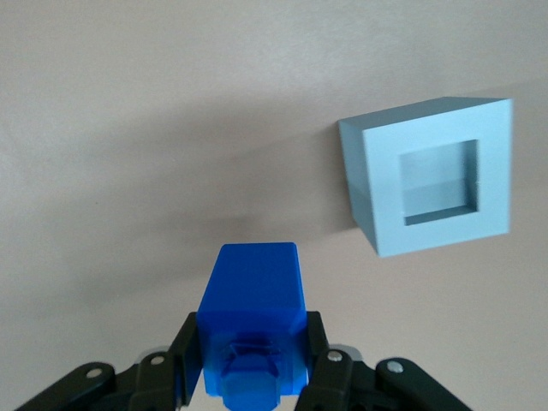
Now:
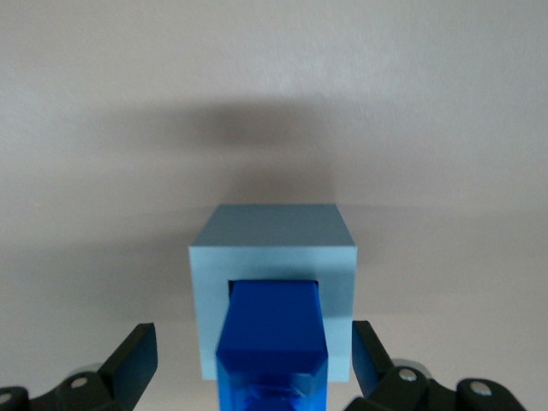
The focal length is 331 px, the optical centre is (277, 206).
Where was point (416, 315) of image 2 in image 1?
[527, 189]
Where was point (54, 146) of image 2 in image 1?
[183, 96]
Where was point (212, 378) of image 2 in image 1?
[389, 254]
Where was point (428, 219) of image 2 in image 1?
[531, 93]
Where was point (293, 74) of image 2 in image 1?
out of view
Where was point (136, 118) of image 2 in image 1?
[255, 52]
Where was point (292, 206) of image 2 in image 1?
[408, 105]
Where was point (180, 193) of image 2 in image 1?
[302, 116]
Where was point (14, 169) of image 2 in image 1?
[149, 126]
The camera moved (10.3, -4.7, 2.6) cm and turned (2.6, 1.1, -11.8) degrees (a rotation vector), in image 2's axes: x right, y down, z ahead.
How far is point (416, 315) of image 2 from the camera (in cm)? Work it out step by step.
Same point in image 1: (527, 189)
Lens distortion: small
With the camera's turn undone = (527, 189) rotated by (-2.6, -1.1, 11.8) degrees = (514, 254)
Shift in x = 514 - 416 = 98 px
Pixels from centre = 514 - 277 = 237 px
Depth = (focal length * move right - pixels from centre * move ahead) / shift = (331 * 10.3 - 237 * 2.6) / 98 = (3409.3 - 616.2) / 98 = 2793.1 / 98 = 28.5 cm
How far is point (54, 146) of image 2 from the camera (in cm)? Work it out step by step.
Same point in image 1: (183, 96)
Lens distortion: small
With the camera's turn undone = (183, 96) rotated by (-2.6, -1.1, 11.8) degrees = (200, 95)
Shift in x = 200 - 54 = 146 px
Pixels from centre = 200 - 277 = -77 px
Depth = (focal length * move right - pixels from centre * move ahead) / shift = (331 * 10.3 - (-77) * 2.6) / 146 = (3409.3 - (-200.2)) / 146 = 3609.5 / 146 = 24.7 cm
